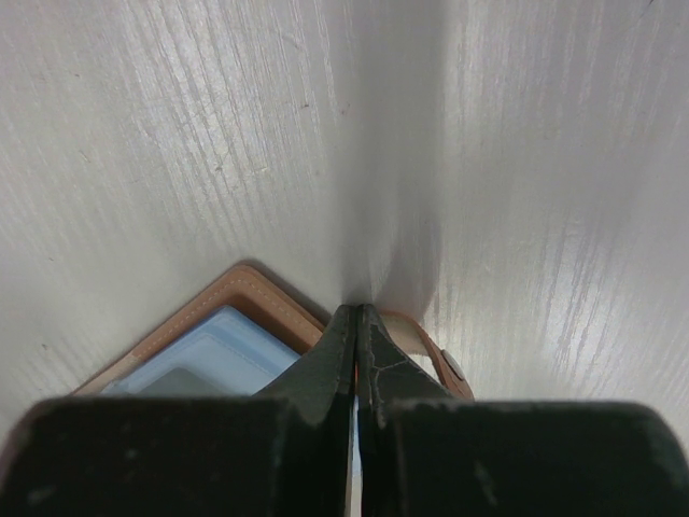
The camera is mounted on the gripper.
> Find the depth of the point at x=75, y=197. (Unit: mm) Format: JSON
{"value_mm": 123}
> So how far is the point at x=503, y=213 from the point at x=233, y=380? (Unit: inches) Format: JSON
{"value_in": 4.1}
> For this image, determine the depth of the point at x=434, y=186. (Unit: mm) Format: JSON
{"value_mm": 119}
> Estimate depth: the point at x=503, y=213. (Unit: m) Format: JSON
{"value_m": 0.124}
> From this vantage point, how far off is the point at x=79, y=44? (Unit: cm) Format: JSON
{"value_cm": 10.0}
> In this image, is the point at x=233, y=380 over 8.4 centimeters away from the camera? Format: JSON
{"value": true}
